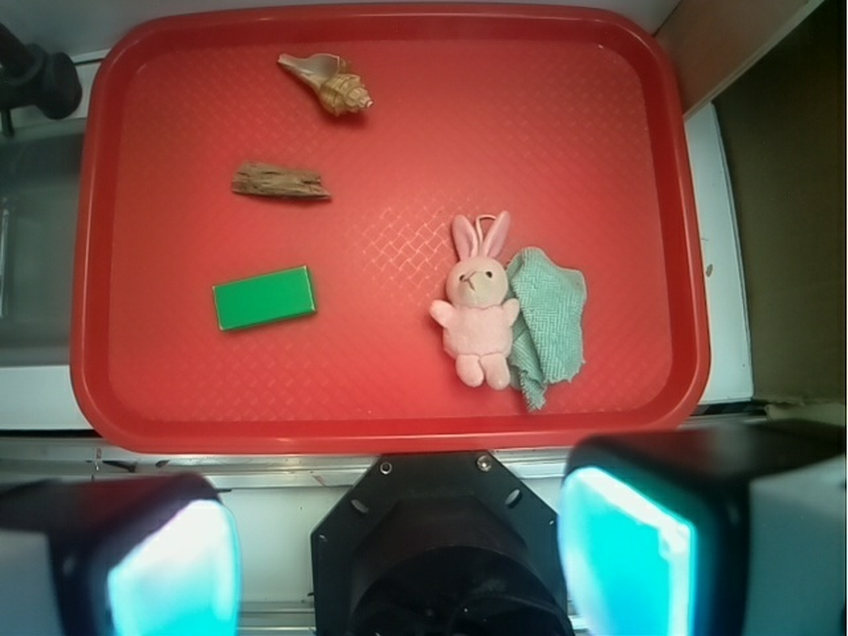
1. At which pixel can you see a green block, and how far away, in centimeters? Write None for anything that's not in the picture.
[264, 297], 27 cm
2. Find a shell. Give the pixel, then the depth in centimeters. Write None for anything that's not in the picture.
[326, 82], 27 cm
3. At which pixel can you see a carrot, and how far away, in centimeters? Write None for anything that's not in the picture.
None
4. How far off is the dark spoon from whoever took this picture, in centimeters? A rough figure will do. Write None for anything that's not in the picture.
None
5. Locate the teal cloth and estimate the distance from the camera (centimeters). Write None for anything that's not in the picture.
[546, 325], 25 cm
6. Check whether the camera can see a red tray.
yes
